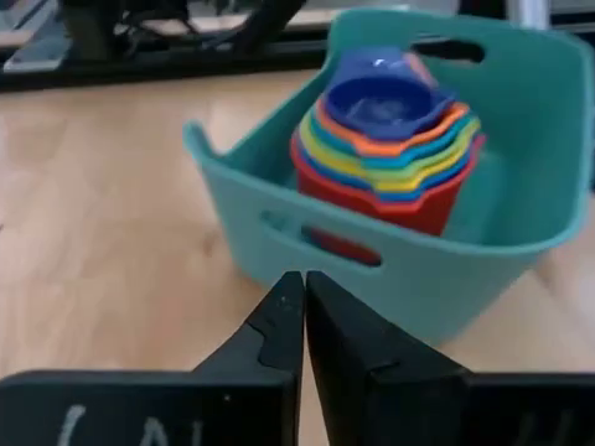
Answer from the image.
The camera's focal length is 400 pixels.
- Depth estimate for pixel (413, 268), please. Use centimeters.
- 13.4 centimeters
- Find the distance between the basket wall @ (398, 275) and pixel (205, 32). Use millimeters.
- 367 millimeters
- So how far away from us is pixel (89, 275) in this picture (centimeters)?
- 20.8 centimeters
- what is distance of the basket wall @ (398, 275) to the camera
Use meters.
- 0.139 meters
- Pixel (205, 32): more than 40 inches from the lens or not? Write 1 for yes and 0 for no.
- 0
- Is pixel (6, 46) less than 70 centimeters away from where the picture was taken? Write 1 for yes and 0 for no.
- 1
